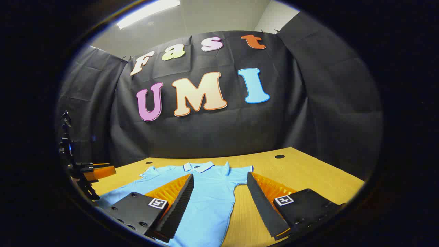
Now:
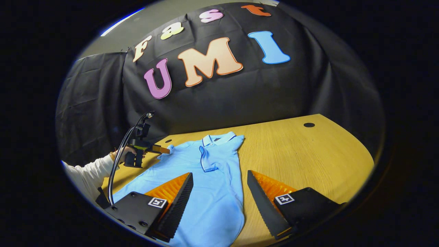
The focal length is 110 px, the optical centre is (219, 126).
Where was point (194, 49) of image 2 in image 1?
[188, 80]
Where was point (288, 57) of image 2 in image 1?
[267, 96]
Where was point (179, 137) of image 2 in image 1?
[159, 161]
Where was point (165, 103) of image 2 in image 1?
[150, 127]
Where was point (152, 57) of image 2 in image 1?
[149, 76]
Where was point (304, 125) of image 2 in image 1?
[275, 156]
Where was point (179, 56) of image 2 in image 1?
[173, 83]
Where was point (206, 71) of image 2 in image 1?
[194, 104]
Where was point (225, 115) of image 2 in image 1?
[205, 146]
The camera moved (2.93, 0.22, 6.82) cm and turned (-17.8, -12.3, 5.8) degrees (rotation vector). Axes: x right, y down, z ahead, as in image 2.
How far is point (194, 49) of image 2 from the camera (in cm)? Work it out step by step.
In image 1: (188, 80)
Lens distortion: too large to triangulate
Depth: about 51.8 cm
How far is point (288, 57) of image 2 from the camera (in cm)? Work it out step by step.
In image 1: (267, 96)
Lens distortion: too large to triangulate
Depth: about 39.3 cm
